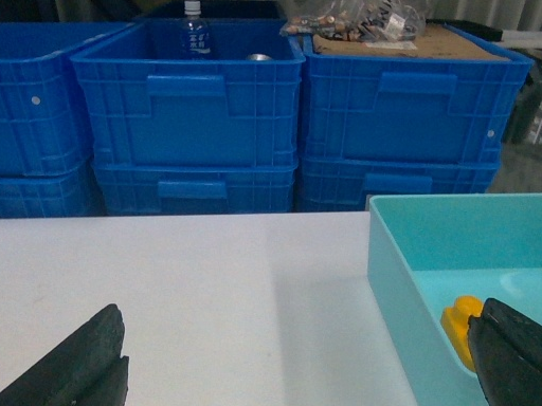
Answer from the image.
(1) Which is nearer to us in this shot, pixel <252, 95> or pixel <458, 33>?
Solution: pixel <252, 95>
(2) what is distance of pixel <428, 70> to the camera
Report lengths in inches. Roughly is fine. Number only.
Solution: 24
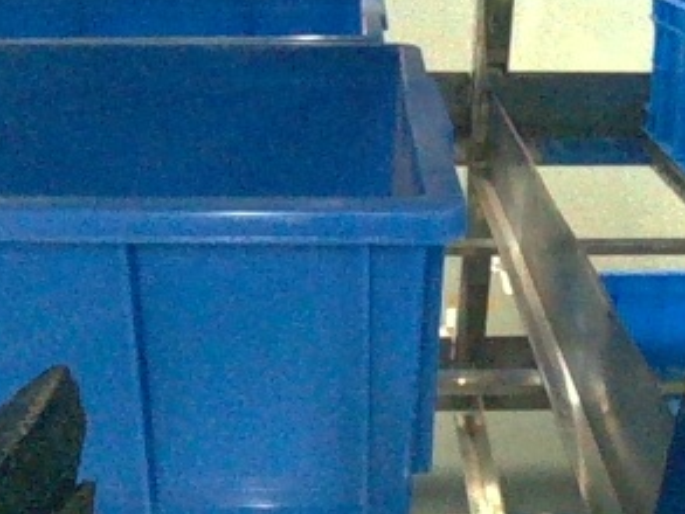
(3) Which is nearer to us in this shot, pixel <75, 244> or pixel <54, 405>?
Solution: pixel <54, 405>
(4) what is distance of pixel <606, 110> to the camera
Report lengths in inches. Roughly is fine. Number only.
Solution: 41
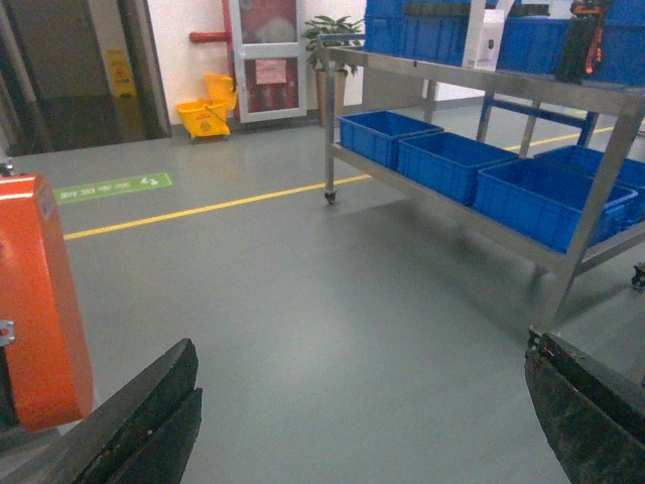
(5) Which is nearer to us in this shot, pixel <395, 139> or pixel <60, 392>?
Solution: pixel <60, 392>
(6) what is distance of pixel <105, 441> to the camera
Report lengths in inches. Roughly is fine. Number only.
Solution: 3
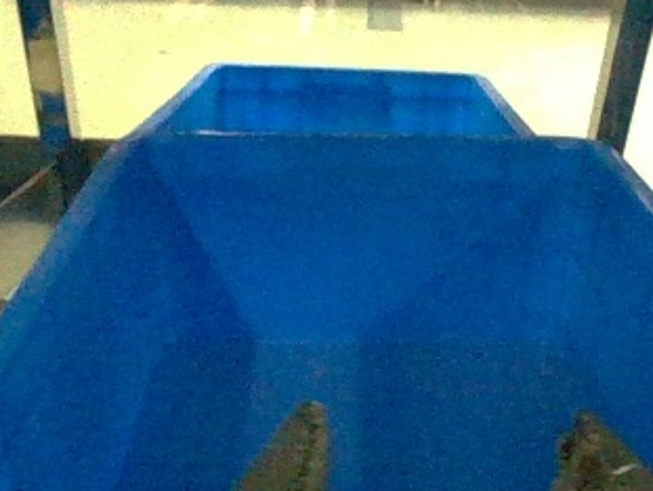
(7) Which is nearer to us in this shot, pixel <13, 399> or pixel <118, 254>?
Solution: pixel <13, 399>
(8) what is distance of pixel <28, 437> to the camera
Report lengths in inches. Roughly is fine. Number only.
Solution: 13
